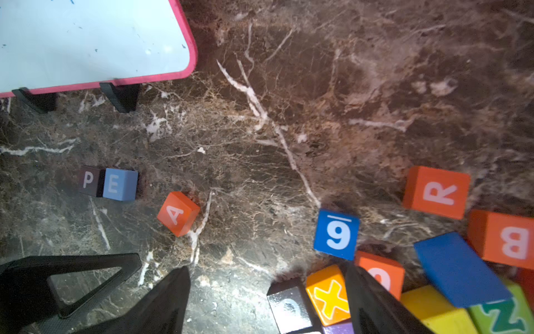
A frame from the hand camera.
For someone facing the lens head-on, which arm, left or right, would have to reach across their body to touch the whiteboard near (x=71, y=44)? Left.
If someone slid the blue block near (x=457, y=272) farther out on the gripper's same side, would it move right or left as seen by the camera? Right.
